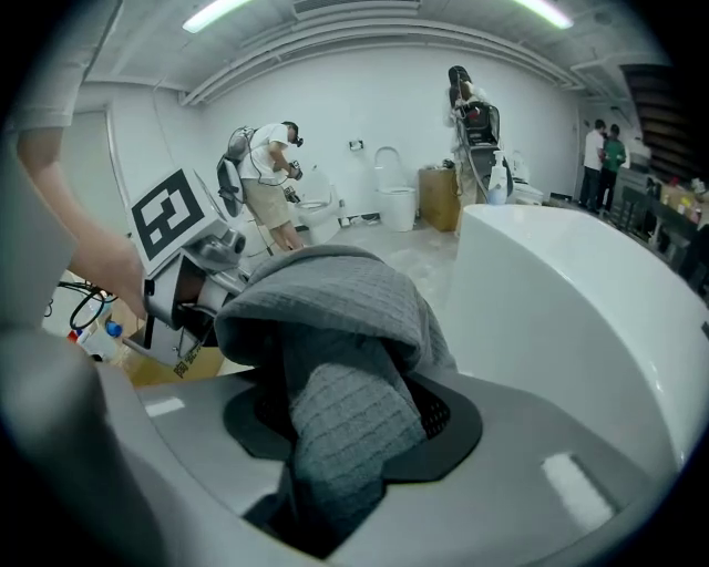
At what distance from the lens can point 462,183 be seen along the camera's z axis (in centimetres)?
119.0

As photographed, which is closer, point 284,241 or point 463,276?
point 463,276

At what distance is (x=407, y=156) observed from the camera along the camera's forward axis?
1.861 m

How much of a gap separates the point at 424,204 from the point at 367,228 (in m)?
0.810

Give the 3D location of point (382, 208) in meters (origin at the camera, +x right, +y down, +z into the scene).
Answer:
(0.323, -0.830, 1.926)

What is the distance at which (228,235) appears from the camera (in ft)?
0.452

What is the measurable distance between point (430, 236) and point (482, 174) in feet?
2.465

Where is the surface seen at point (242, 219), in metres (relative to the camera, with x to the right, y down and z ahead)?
(-1.671, -0.846, 2.116)

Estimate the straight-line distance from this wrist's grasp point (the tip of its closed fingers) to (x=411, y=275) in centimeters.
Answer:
109.3

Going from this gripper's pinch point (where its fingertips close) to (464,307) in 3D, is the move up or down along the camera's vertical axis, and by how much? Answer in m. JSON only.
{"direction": "down", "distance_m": 0.040}

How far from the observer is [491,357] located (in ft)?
1.039

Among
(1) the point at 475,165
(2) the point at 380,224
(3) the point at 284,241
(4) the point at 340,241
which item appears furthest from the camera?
(2) the point at 380,224

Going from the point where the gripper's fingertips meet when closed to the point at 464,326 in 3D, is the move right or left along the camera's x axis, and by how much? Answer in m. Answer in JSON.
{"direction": "right", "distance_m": 0.353}

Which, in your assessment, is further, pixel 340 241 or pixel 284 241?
pixel 340 241

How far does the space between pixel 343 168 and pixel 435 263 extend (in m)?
1.721

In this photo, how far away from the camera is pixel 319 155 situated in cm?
189.1

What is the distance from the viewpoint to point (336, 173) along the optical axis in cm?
202.0

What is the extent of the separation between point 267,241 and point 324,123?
67.50 inches

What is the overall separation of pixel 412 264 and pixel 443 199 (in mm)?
841

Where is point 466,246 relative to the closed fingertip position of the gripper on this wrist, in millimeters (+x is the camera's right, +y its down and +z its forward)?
(325, -142, 319)

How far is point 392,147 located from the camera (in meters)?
1.703

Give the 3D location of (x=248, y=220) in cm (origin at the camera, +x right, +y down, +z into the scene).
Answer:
(-153.2, -80.8, 209.3)

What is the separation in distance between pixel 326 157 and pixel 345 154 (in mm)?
250

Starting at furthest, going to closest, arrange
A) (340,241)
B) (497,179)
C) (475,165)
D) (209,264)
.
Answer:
(340,241) > (475,165) > (497,179) > (209,264)

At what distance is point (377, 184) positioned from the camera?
193.6cm

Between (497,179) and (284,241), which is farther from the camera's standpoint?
(284,241)

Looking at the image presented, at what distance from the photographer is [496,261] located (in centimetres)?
29.7
